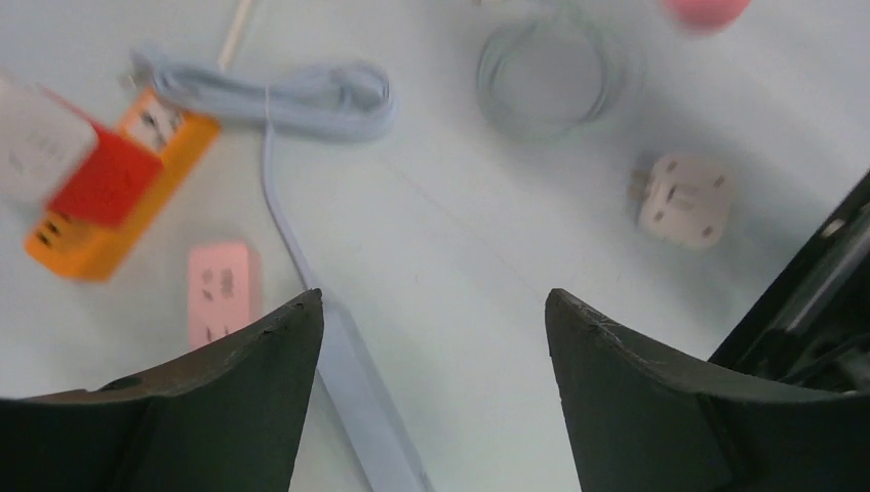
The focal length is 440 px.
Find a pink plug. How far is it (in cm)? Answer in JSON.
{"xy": [225, 277], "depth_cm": 31.0}
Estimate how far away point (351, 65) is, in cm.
37.0
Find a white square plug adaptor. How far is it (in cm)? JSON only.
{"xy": [686, 194], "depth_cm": 32.6}
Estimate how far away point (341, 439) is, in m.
0.314
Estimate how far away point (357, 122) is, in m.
0.360
